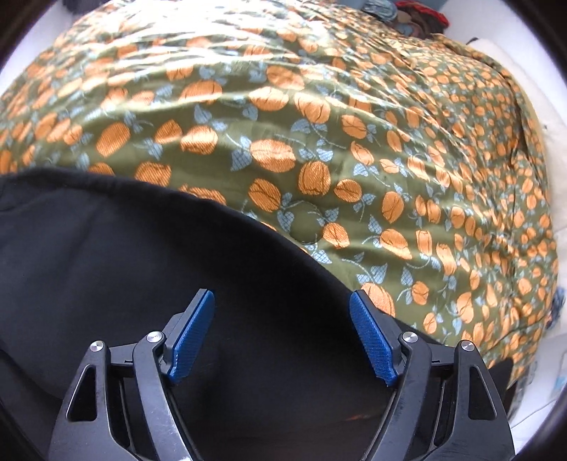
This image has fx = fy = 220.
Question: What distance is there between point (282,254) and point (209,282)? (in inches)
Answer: about 2.2 inches

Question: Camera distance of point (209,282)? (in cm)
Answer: about 14.2 centimeters

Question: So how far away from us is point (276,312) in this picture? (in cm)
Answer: about 14.5 centimeters

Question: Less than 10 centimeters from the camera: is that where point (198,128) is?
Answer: no

